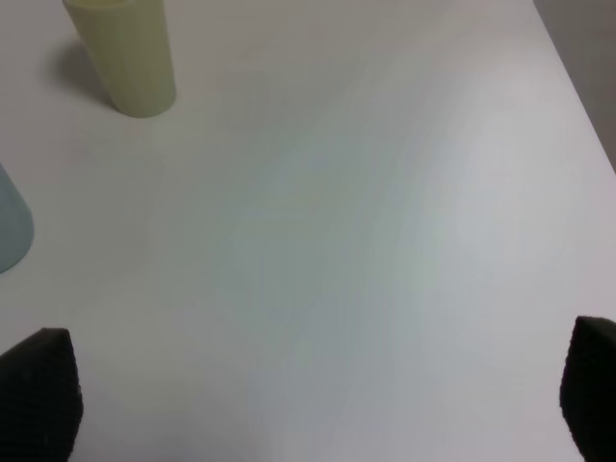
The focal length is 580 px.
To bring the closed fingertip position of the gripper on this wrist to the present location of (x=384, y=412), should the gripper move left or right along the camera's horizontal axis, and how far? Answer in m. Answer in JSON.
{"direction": "right", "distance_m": 0.042}

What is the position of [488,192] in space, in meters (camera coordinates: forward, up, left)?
(0.466, 0.031, -0.141)

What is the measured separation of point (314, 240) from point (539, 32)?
36.1cm

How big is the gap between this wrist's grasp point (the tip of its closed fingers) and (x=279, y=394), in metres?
0.245

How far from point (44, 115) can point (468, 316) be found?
36.9cm

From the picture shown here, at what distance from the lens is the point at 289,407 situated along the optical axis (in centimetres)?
35.0

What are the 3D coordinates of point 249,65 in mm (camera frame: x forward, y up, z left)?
(543, 153, 56)

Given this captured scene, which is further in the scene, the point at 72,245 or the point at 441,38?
the point at 441,38

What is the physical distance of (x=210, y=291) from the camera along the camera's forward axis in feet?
1.294

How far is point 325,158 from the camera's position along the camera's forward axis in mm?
478

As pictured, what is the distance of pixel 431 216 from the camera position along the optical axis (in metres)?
0.448

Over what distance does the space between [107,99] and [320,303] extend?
0.863 ft

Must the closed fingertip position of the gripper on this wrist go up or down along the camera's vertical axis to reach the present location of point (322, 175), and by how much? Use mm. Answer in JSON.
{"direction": "up", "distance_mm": 75}

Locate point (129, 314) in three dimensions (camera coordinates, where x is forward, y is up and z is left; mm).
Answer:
(380, -53, 116)

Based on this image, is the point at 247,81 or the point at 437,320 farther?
the point at 247,81

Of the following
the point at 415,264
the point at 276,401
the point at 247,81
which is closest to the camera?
the point at 276,401

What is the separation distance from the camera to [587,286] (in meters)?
0.418

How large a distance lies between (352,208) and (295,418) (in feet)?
0.550

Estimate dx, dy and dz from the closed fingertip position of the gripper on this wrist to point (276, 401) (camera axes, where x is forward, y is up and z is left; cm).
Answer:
(23.1, -7.2, 2.2)

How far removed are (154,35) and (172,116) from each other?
0.270 feet

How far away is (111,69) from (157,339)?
0.673 feet

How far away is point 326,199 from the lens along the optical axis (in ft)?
1.478

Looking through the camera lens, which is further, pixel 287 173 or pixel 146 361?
pixel 287 173

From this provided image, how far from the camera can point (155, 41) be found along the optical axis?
42.9cm

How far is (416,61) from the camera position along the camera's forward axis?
0.564 m

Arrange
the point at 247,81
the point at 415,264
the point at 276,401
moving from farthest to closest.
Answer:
the point at 247,81 > the point at 415,264 > the point at 276,401

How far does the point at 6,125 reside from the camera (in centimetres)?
47.6
